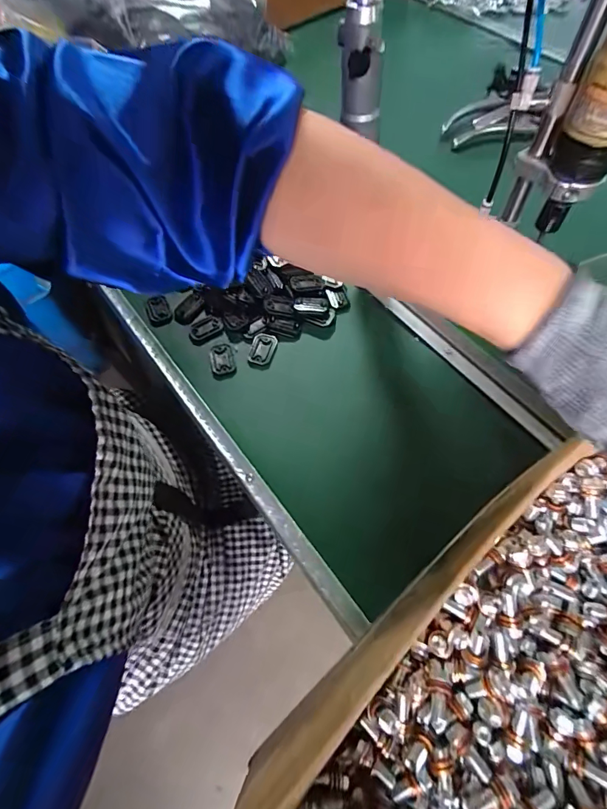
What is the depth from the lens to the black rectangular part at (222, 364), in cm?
48.0
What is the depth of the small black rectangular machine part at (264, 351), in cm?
48.3
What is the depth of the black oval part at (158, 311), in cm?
51.5
